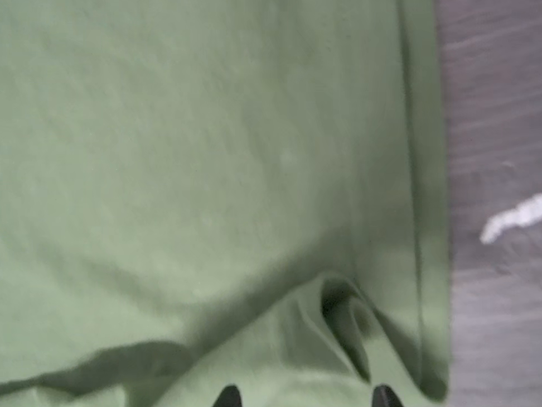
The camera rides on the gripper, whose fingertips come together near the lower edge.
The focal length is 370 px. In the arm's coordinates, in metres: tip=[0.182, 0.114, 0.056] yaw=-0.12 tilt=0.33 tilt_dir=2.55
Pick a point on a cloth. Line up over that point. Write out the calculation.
Cloth: at (122, 207)
Spot straight below the gripper: (343, 307)
Error right in the picture ≈ -0.085 m
Error up in the picture ≈ 0.026 m
Picture right, in the arm's axes = (cos(yaw), sin(yaw)) = (cos(-0.12), sin(-0.12)) = (0.993, -0.120)
Picture up, in the arm's axes = (-sin(yaw), cos(yaw)) = (0.120, 0.993)
Move = error right * picture right + error up * picture up = -0.085 * (0.993, -0.120) + 0.026 * (0.120, 0.993) = (-0.081, 0.036) m
Target = tip + move = (0.182, 0.114) + (-0.081, 0.036) = (0.101, 0.150) m
Distance to move = sqrt((-0.081)^2 + 0.036^2) = 0.089 m
Lined up to begin with (within 0.02 m)? 0.089 >= 0.02, so no
